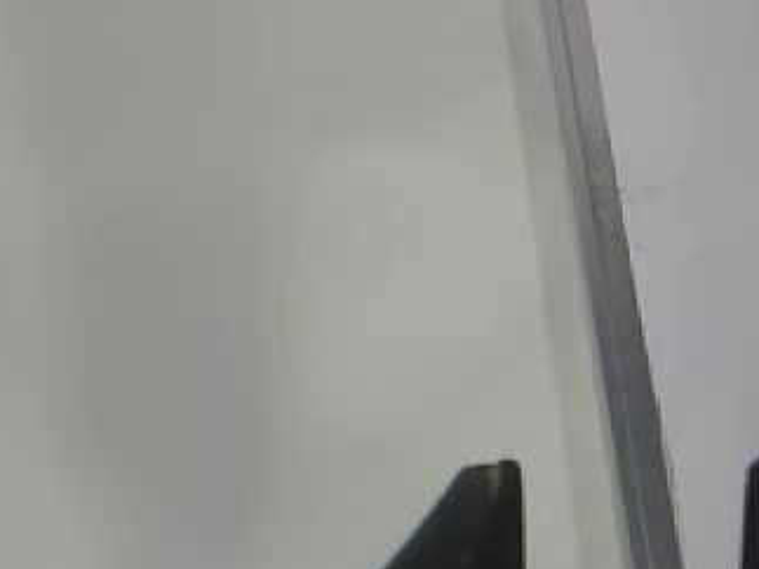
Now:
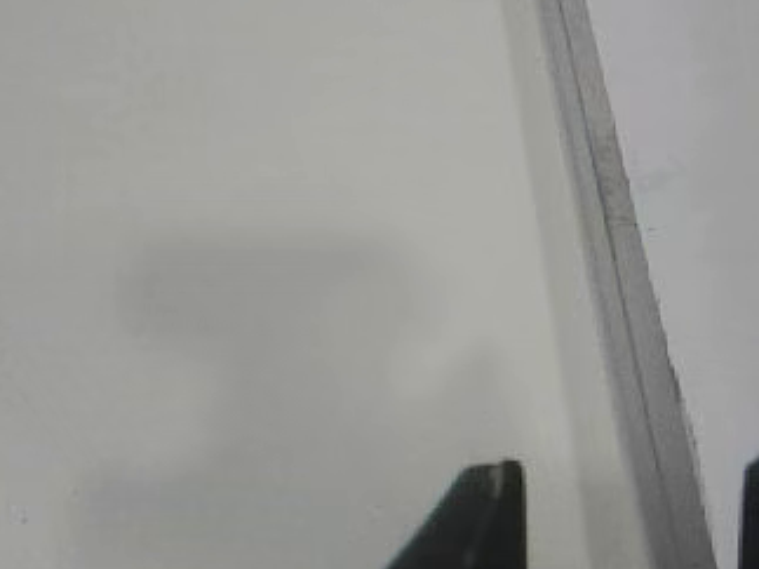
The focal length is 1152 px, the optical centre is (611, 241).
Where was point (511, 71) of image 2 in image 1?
[505, 56]
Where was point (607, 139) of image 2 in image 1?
[600, 143]
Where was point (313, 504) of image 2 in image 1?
[341, 522]
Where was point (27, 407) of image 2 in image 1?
[74, 423]
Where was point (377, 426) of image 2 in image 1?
[392, 448]
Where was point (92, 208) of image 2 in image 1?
[106, 207]
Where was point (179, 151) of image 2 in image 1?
[183, 143]
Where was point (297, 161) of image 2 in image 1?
[299, 157]
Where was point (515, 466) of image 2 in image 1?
on the gripper
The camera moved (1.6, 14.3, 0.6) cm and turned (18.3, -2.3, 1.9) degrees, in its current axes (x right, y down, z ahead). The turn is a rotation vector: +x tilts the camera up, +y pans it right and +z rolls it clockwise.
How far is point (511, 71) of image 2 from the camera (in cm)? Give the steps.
In image 1: (505, 56)
Lens distortion: small
With the camera's turn undone = (505, 56) rotated by (-18.3, 2.3, -1.9) degrees = (552, 430)
Shift in y = 430 - 71 = 359 px
Pixels from centre = 430 - 241 = 189 px
Depth = (focal length * move down - pixels from centre * move ahead) / shift = (1152 * 14.3 - 189 * 0.6) / 359 = (16473.6 - 113.4) / 359 = 16360.2 / 359 = 45.6 cm
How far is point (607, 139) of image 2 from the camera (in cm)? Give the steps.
In image 1: (600, 143)
Lens distortion: small
With the camera's turn undone = (600, 143) rotated by (-18.3, 2.3, -1.9) degrees = (650, 516)
Shift in y = 516 - 139 = 377 px
Pixels from centre = 516 - 241 = 275 px
Depth = (focal length * move down - pixels from centre * move ahead) / shift = (1152 * 14.3 - 275 * 0.6) / 377 = (16473.6 - 165) / 377 = 16308.6 / 377 = 43.3 cm
